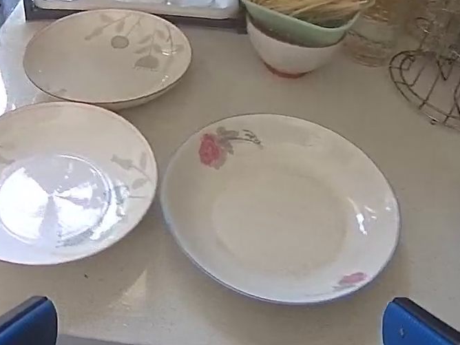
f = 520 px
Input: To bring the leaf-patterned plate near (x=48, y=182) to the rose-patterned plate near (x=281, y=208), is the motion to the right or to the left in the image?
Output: right
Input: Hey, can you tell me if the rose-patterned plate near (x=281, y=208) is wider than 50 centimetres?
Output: no
